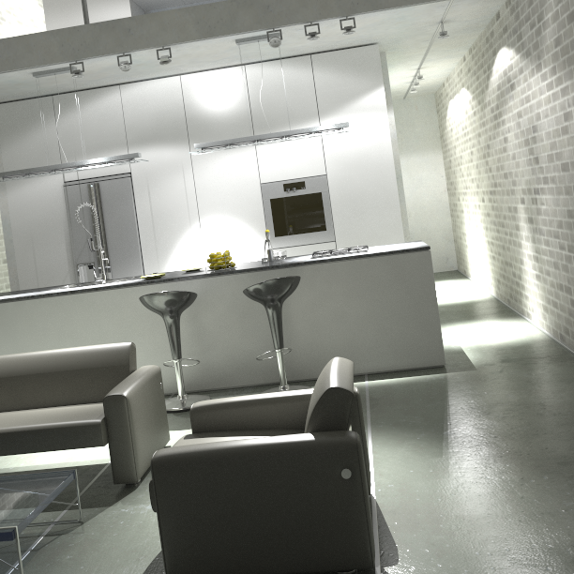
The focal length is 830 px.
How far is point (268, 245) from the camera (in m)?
7.405
